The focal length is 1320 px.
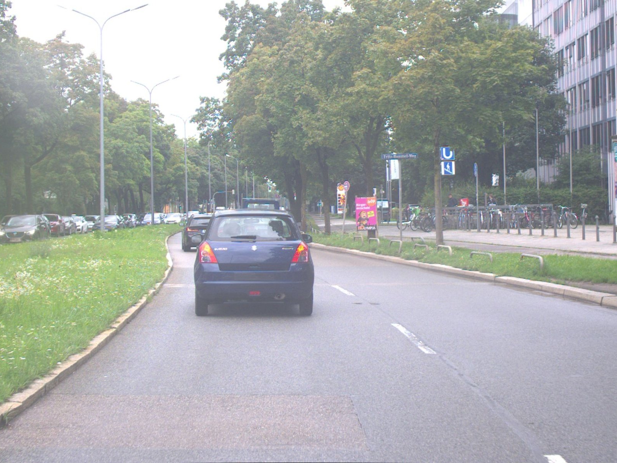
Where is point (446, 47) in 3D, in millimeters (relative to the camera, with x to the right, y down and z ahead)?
(3936, -5222, 37783)

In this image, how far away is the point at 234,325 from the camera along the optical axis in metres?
17.2

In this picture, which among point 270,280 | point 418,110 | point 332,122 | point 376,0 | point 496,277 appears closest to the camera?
point 270,280

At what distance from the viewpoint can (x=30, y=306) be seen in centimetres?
1539

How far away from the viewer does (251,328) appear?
16889 millimetres

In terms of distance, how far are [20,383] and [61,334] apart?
3259mm

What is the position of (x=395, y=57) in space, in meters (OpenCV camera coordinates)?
(2.58, -5.12, 39.12)

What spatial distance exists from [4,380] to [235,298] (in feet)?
24.8

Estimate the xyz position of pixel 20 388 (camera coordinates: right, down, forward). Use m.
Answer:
(-2.23, 1.21, 10.22)

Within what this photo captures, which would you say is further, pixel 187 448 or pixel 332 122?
pixel 332 122

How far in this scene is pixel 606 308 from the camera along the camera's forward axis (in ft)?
64.3

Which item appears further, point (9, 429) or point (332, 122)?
point (332, 122)

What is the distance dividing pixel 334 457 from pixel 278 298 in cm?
924

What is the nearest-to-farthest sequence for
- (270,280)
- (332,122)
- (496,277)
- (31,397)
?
1. (31,397)
2. (270,280)
3. (496,277)
4. (332,122)

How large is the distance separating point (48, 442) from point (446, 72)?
28994 mm

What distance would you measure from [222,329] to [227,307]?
1187 mm

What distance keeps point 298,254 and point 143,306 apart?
2.55 m

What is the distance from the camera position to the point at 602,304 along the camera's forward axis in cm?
2102

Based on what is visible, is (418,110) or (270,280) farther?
(418,110)

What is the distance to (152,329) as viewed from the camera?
54.7ft

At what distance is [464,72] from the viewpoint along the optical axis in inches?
1449

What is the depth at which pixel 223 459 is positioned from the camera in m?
7.99

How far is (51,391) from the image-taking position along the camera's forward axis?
10560mm
